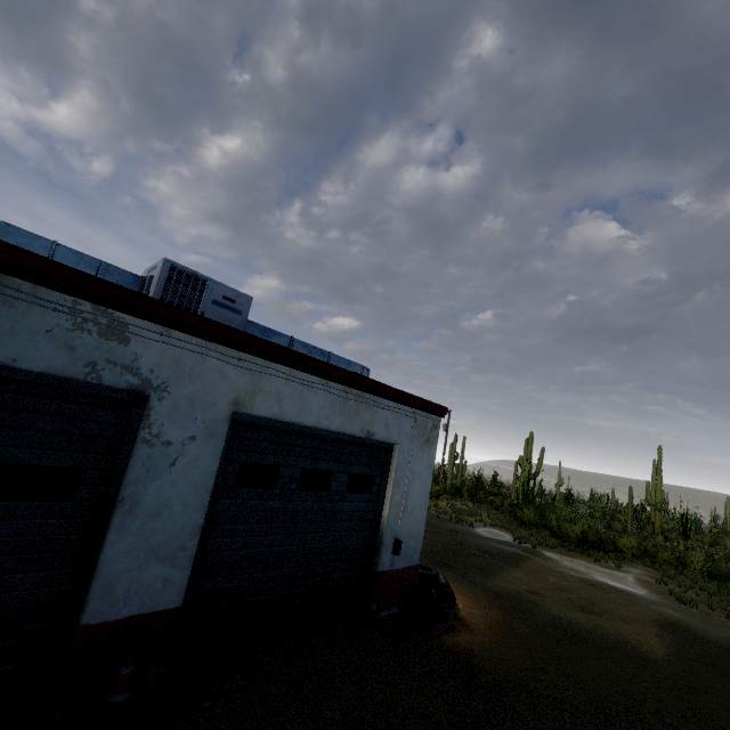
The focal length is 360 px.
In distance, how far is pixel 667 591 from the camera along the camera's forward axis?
51.9 ft

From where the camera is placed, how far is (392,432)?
23.6ft

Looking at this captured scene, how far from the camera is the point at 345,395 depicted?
6.28 meters

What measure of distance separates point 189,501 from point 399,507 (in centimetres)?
422

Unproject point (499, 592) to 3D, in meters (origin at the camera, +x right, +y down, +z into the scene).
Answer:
(3.86, 6.55, 10.50)

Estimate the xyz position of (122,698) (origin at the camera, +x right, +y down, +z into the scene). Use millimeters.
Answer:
(-2358, 3246, 3551)

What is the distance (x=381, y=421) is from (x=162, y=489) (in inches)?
151

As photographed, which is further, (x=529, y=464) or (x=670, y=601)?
(x=529, y=464)

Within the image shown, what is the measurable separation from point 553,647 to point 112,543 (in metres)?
8.51

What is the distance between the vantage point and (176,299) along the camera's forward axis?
17.1 feet

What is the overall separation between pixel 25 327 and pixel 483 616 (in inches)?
384

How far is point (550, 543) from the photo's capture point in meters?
20.7

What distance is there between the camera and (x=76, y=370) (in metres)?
3.68

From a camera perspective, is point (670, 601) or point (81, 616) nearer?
point (81, 616)

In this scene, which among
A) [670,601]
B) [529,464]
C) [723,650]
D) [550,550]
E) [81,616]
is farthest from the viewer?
[529,464]

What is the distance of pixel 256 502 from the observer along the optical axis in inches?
207

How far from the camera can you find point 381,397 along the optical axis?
6.87 metres

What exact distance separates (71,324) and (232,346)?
65.1 inches

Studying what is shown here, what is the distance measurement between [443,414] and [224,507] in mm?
5118

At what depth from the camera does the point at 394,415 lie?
284 inches

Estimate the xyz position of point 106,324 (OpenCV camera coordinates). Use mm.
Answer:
(-2715, -426, 3836)

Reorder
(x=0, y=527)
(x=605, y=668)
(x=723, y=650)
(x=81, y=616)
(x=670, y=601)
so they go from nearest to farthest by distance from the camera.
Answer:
(x=0, y=527)
(x=81, y=616)
(x=605, y=668)
(x=723, y=650)
(x=670, y=601)
